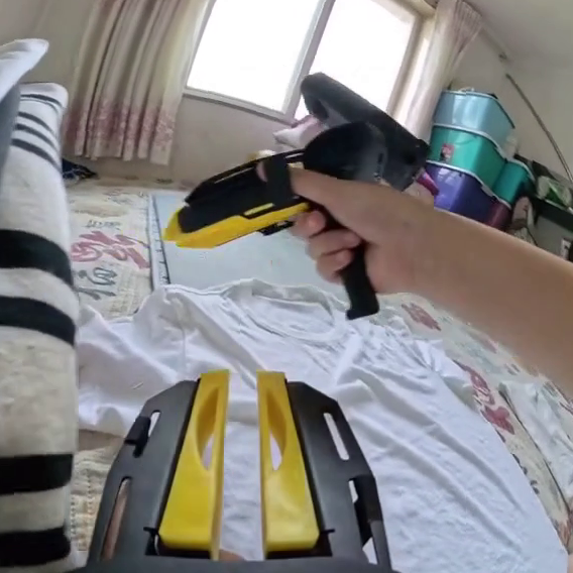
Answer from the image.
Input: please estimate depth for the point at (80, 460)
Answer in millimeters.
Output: Around 200 millimeters.
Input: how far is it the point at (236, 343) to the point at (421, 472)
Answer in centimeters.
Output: I get 34.3 centimeters.
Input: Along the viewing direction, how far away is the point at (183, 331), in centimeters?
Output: 43.4 centimeters or so.
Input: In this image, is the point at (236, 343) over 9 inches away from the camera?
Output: Yes.
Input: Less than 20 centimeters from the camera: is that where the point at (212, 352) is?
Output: No.
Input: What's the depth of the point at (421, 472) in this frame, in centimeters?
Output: I'd estimate 32.9 centimeters.
